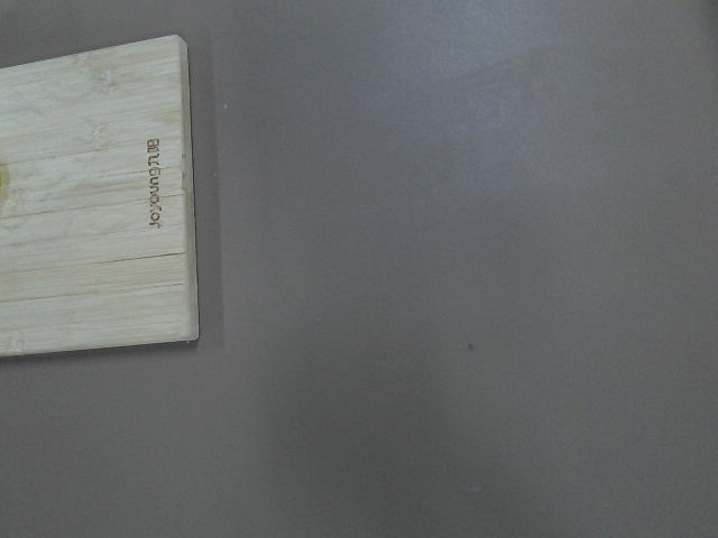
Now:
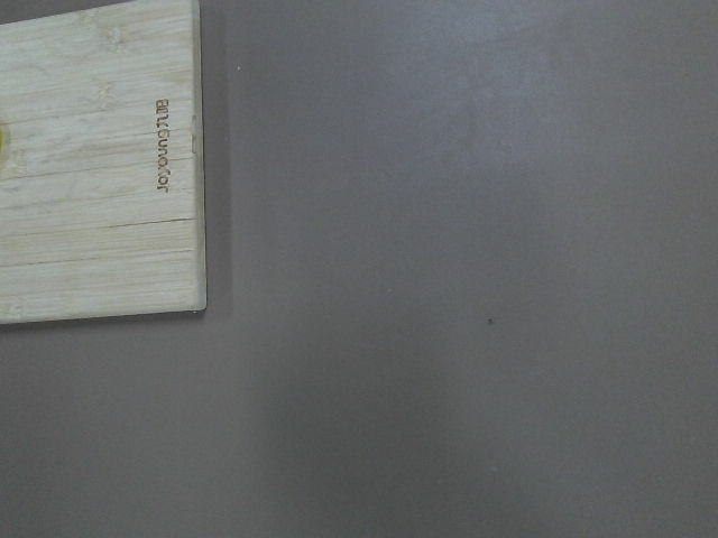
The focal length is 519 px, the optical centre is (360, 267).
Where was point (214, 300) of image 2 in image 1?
[207, 330]
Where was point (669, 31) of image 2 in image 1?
[636, 64]
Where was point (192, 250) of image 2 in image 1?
[184, 283]
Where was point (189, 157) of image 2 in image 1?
[179, 194]
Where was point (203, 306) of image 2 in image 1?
[195, 336]
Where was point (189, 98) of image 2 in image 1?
[178, 137]
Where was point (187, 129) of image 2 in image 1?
[178, 167]
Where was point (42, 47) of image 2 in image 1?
[37, 90]
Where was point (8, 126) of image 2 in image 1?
[7, 166]
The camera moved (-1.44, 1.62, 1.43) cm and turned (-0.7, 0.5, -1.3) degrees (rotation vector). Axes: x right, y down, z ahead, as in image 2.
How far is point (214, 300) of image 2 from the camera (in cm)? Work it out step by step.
Match in image 1: (207, 330)
Lens distortion: small
Without the rotation = (207, 330) rotated by (0.7, -0.5, 1.3) degrees = (201, 320)
Parallax in y = 320 - 300 = 20 px
Pixels from centre = 320 - 267 = 53 px
Depth = (focal length × move down - pixels from centre × move ahead) / parallax = (519 × 1.62 - 53 × 1.43) / 20 = (840.78 - 75.79) / 20 = 764.99 / 20 = 38.2 cm
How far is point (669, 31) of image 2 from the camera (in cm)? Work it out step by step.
Match in image 1: (636, 64)
Lens distortion: small
Without the rotation = (636, 64) rotated by (0.7, -0.5, 1.3) degrees = (636, 64)
Parallax in x = 636 - 669 = -33 px
Pixels from centre = 636 - 360 = 276 px
Depth = (focal length × move right - pixels from centre × move ahead) / parallax = (519 × (-1.44) - 276 × 1.43) / (-33) = (-747.36 - 394.68) / (-33) = -1142.04 / (-33) = 34.6 cm
